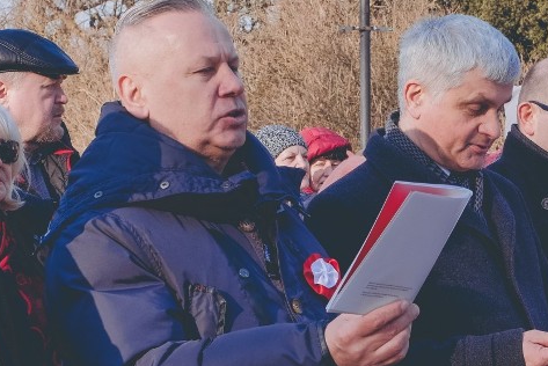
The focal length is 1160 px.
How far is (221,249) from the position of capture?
2463mm

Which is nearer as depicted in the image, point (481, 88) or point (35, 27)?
point (481, 88)

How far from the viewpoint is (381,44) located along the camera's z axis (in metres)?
19.3

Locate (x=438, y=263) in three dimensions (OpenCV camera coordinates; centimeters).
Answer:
(43, 21, 309)

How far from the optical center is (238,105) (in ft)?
8.86

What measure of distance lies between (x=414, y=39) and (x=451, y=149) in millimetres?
347

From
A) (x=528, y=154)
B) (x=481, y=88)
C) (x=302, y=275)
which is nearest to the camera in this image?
(x=302, y=275)

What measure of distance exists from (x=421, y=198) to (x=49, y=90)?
8.31 ft

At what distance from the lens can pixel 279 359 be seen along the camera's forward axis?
223 centimetres

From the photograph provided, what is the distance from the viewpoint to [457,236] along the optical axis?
312cm

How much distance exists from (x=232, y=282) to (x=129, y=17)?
744 mm

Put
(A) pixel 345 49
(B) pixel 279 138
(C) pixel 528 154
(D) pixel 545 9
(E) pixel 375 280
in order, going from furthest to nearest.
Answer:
(D) pixel 545 9 > (A) pixel 345 49 > (B) pixel 279 138 > (C) pixel 528 154 > (E) pixel 375 280

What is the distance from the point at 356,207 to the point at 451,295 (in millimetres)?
345

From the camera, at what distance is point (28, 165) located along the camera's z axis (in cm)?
442

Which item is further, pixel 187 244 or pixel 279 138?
pixel 279 138

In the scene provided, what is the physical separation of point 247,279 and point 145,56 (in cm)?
60

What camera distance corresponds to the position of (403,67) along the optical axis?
3.33 m

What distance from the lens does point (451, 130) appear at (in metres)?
3.22

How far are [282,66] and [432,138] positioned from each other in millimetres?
15879

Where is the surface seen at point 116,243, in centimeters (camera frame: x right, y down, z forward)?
(-33, 13, 242)

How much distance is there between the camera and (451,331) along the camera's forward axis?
305 cm

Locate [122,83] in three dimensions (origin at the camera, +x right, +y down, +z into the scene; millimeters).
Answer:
(-359, -234, 2742)

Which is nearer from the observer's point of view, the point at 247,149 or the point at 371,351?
the point at 371,351
